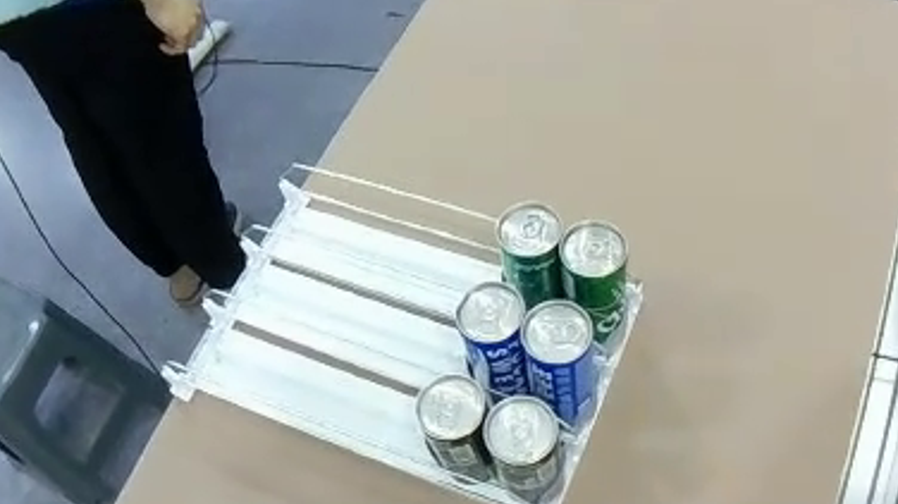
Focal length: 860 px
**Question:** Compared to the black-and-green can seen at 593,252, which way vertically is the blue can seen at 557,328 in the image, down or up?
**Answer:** Down

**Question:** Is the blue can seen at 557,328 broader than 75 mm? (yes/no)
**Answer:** No

